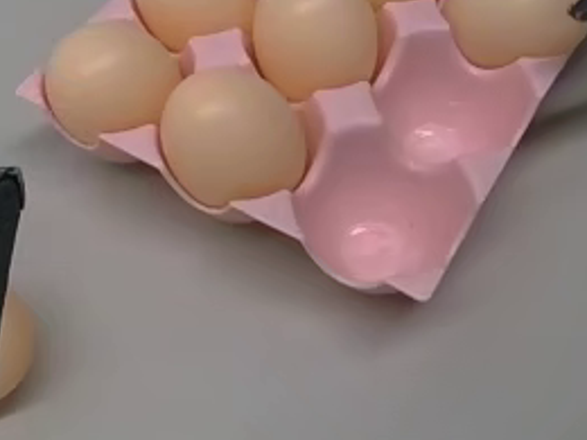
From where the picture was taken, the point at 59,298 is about 245mm away.
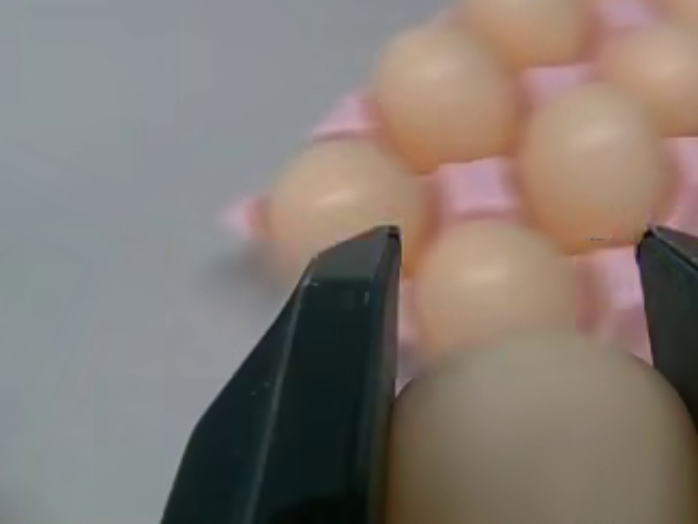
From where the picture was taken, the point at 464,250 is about 183mm away.
